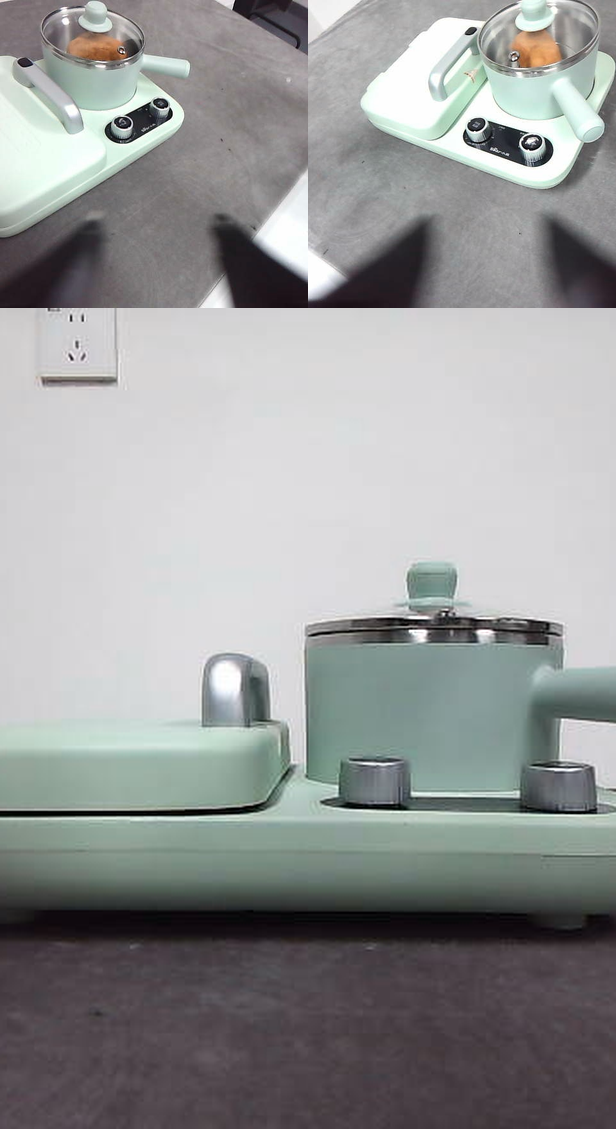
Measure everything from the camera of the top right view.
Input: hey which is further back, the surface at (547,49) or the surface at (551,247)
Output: surface at (547,49)
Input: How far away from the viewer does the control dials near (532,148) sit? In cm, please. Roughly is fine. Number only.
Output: 36
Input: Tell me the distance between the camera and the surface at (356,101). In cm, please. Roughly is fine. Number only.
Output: 65
